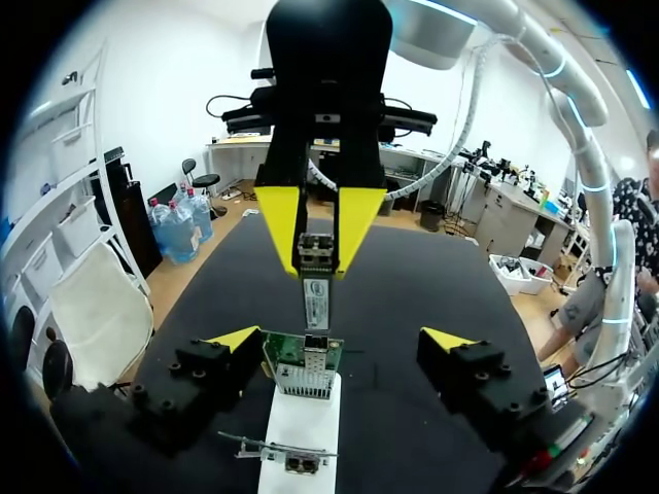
Next: the green network card located at (300, 362) or the point at (300, 207), which is closer to the camera? point at (300, 207)
Depth reading at the point at (495, 322) in m? Number only. 0.327
Identify whichever of the point at (233, 311) and the point at (199, 263) lies farther from the camera. point at (199, 263)
Which is nearer to the camera, would you say: the point at (182, 195) or the point at (404, 167)? point at (182, 195)
Could you work out the distance between the green network card located at (300, 362) and the point at (404, 167) in m? Number only. 2.749
